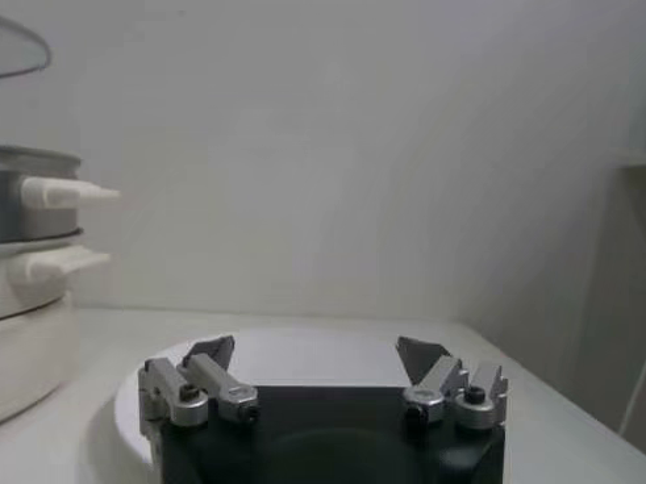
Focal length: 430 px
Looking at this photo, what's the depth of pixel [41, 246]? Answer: 13.1 inches.
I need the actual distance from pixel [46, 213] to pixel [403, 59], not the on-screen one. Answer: 21.4 inches.
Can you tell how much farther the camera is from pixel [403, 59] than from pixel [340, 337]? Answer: 3.5 inches.
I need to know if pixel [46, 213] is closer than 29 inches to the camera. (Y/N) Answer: Y.
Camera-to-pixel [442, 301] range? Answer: 28.5 inches.
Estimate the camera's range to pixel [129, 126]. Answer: 25.6 inches.
